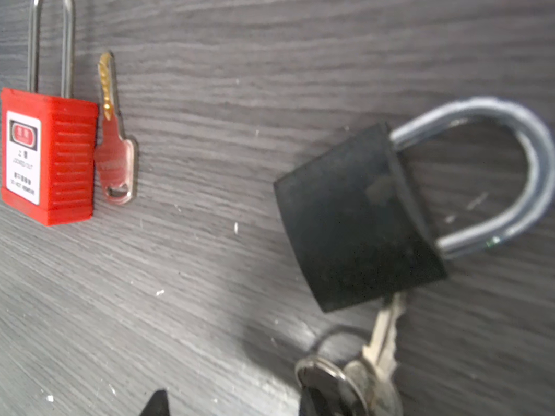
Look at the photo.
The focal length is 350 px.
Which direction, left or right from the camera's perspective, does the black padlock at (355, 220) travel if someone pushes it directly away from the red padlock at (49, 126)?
Right

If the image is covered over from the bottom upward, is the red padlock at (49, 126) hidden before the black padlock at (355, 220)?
No

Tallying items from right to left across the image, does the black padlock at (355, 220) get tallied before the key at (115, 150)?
Yes

